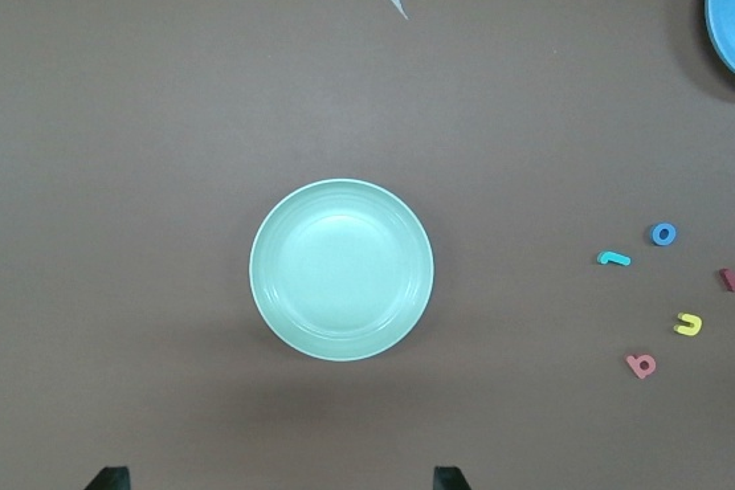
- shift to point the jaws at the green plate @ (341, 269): right by 3.8 centimetres; up by 4.2 centimetres
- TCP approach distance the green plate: 41.2 centimetres
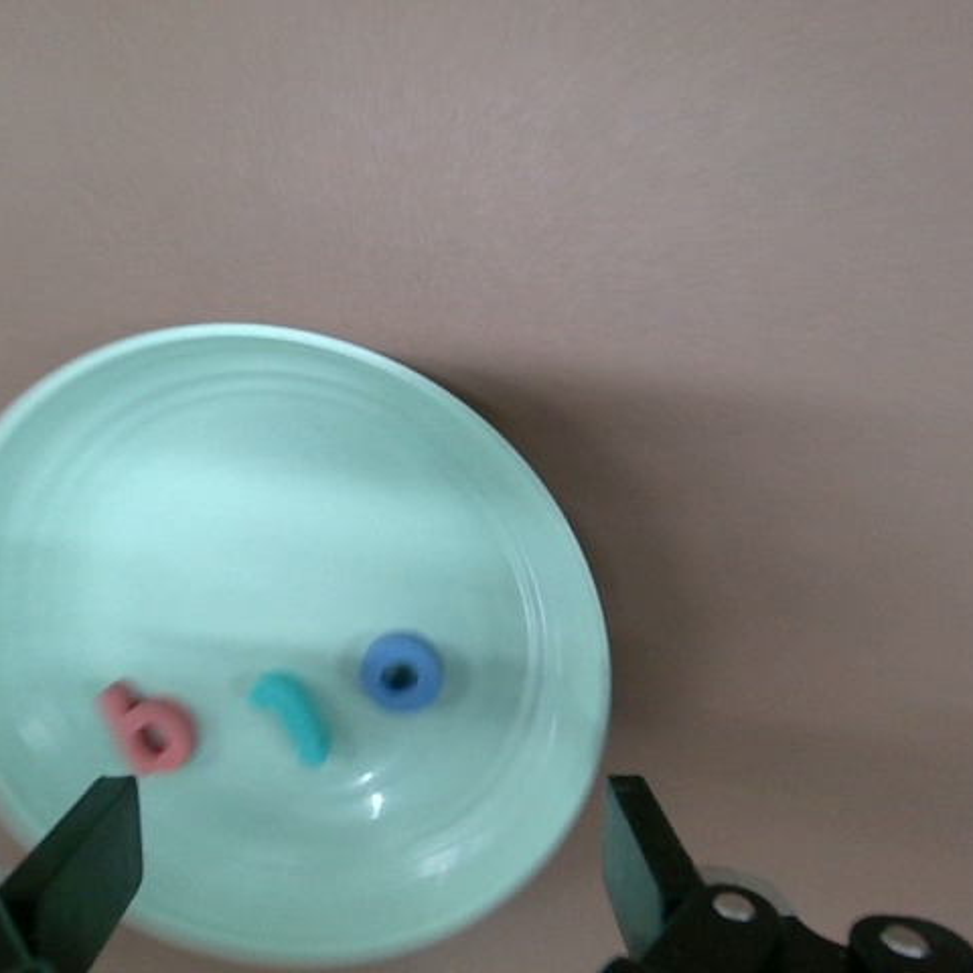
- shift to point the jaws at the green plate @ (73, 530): left by 9.5 centimetres; up by 4.5 centimetres
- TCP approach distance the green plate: 7.5 centimetres
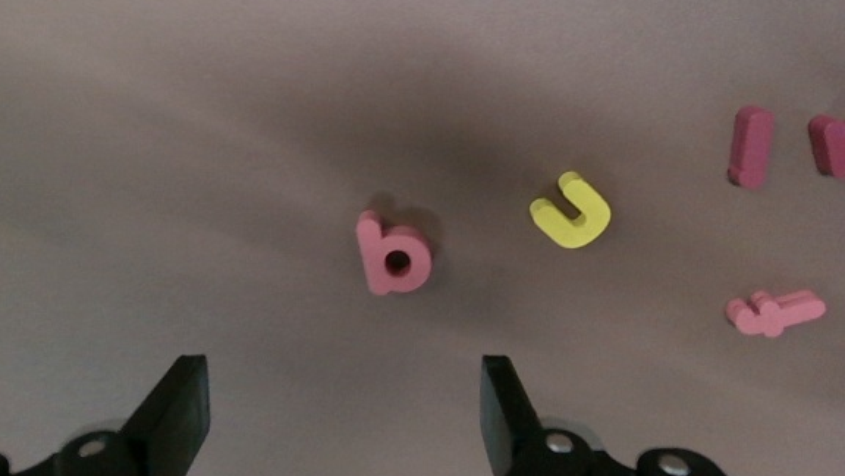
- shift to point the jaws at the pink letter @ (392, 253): right by 1.5 centimetres; up by 2.2 centimetres
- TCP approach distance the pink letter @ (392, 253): 5.4 centimetres
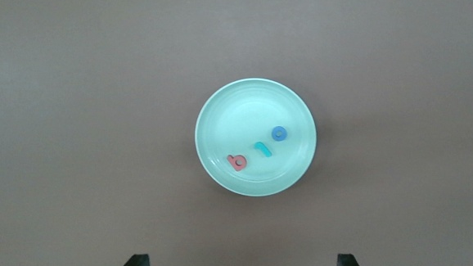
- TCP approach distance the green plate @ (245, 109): 37.2 centimetres
